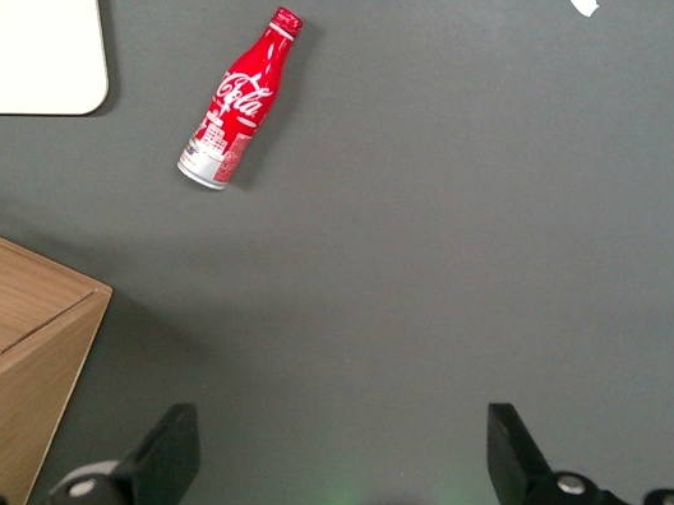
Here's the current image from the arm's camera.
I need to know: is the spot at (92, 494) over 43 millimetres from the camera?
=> Yes.
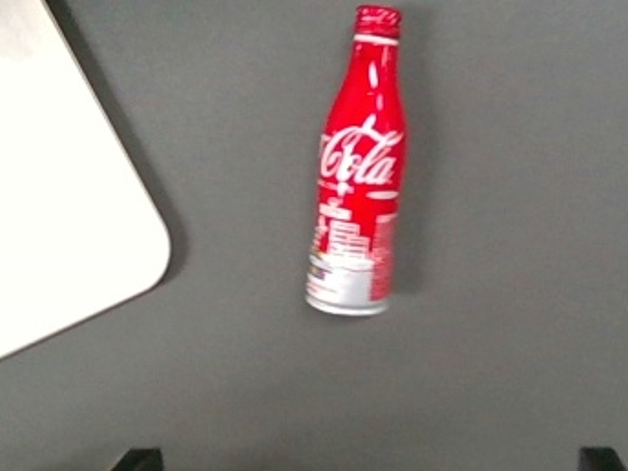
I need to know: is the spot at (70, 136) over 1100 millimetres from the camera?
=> No.
